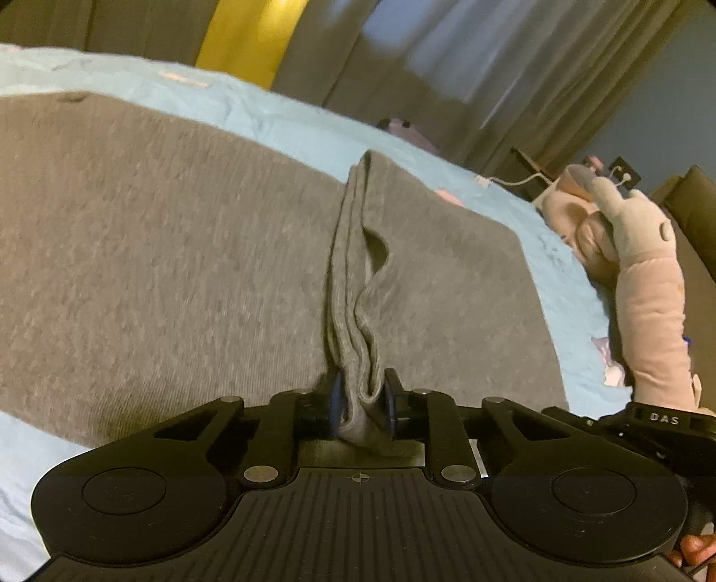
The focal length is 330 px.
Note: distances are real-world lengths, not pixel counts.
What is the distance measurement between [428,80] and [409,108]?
14.3cm

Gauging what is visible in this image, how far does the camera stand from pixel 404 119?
3.909ft

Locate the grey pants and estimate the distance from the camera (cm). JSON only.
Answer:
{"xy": [178, 250], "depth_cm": 16.8}

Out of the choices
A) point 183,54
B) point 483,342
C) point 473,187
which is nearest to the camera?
point 483,342

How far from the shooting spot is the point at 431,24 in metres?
0.879

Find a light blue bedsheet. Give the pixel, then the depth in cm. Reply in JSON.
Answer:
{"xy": [278, 112], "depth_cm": 35.4}

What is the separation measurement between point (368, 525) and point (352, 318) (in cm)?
13.8

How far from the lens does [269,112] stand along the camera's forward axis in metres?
0.345

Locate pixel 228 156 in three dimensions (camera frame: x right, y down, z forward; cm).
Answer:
(-9.8, -10.3, 21.5)

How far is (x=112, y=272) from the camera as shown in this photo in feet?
0.453

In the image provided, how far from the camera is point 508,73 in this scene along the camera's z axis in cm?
105.6

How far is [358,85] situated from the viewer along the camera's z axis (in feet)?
3.354

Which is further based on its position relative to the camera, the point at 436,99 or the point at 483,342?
the point at 436,99

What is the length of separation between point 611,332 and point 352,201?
1.646 feet

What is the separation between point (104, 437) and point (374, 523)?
12.0cm

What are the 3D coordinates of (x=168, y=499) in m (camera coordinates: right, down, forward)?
(-0.037, 0.038, 0.047)

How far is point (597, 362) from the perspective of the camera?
353mm

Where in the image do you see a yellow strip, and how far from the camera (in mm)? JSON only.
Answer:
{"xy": [251, 40], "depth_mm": 783}

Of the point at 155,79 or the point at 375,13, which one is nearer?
the point at 155,79

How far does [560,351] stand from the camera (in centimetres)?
31.9
